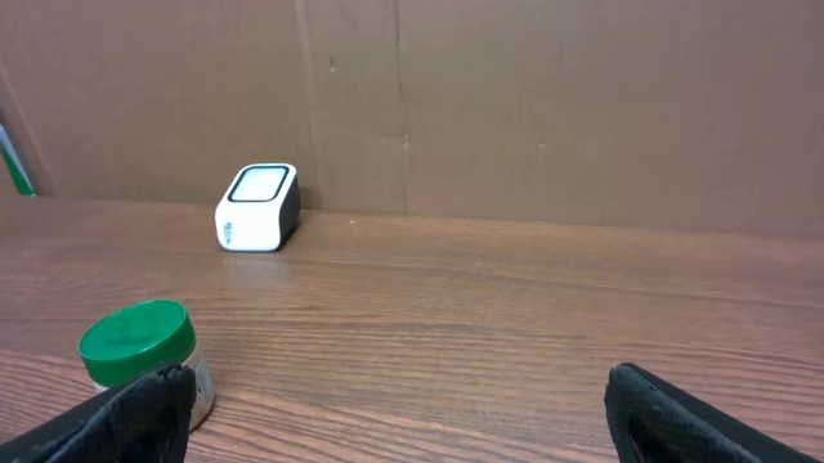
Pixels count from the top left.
Should the hand be moved left or right to match up with the jar?

left

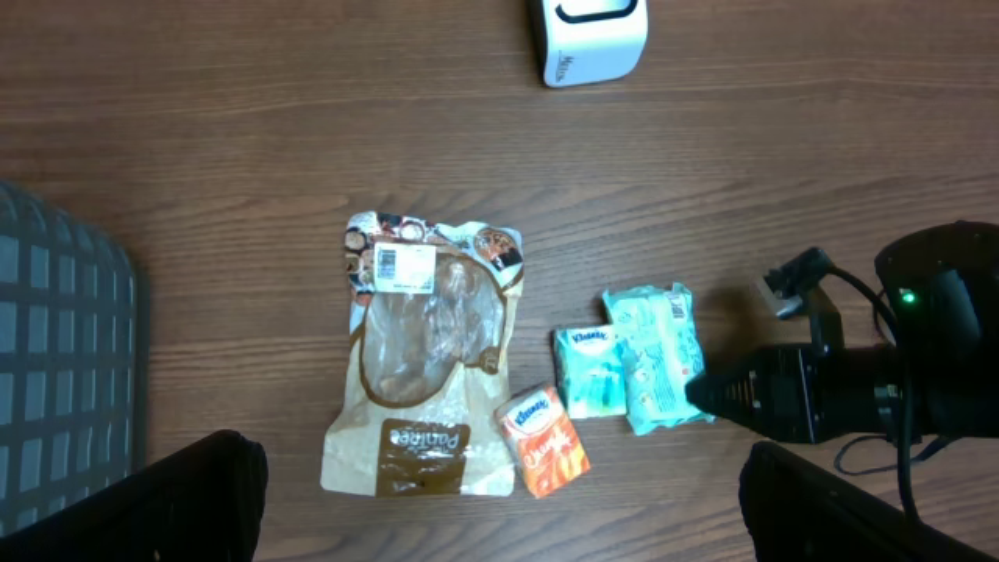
Should the hand be moved left or right to match up with the grey basket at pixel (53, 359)?

left

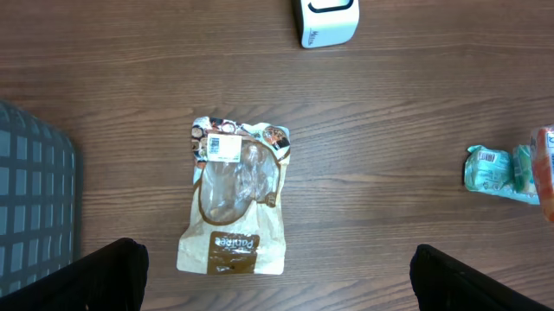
Should the hand be moved left or right to match up with the grey basket at pixel (35, 199)?

left

